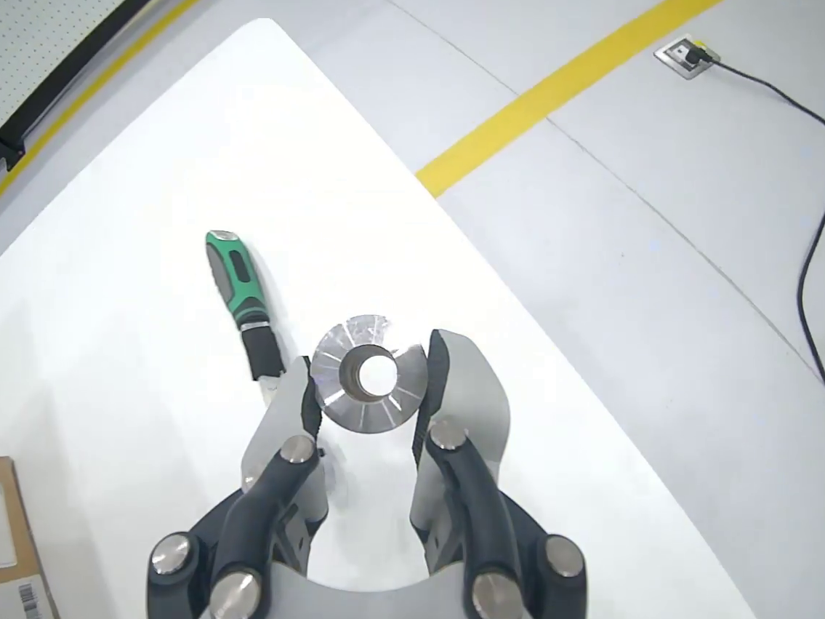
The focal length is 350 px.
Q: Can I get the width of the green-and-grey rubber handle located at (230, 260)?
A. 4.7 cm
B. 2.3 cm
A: B
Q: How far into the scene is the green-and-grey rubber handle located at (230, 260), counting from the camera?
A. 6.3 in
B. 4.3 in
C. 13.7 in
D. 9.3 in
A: D
